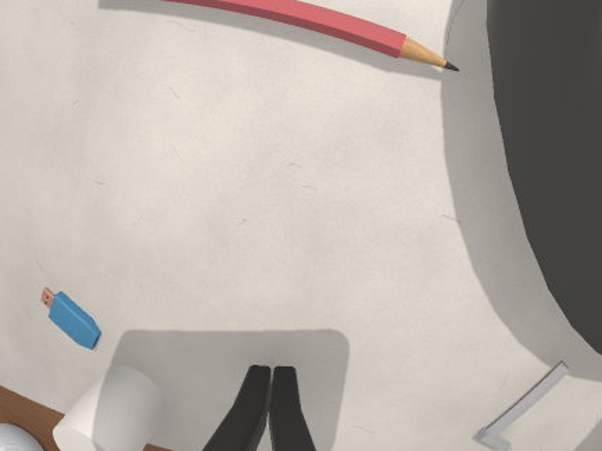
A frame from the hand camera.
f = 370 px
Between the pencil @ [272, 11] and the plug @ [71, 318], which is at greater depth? The more distant is the plug.
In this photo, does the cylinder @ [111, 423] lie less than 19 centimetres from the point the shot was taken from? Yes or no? yes
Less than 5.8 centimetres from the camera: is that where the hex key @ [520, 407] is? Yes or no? no
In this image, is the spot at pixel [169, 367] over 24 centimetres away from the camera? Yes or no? no
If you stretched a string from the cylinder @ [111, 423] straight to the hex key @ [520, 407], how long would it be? Somewhere around 14.8 centimetres.
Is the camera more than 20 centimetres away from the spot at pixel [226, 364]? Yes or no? no
